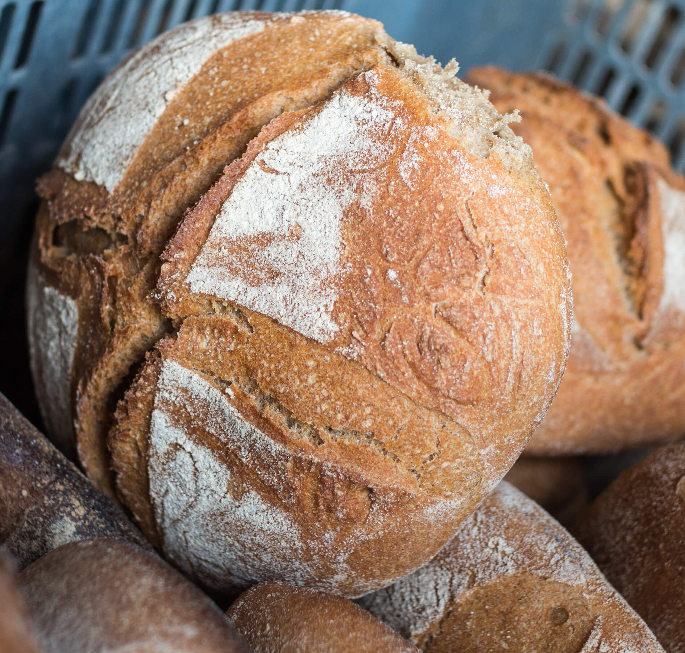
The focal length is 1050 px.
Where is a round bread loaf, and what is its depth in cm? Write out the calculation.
Location: (296, 300)
Edges: (243, 16), (353, 592)
Size in the image = √((353 − 243)² + (592 − 16)²) = 586 px
Real size ≈ 21.0 cm
Distance = focal length × real size / size in the image = 1050 × 21.0 / 586 = 37.6 cm
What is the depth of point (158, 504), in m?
0.407
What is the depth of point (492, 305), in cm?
35.9
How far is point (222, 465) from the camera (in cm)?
38.3
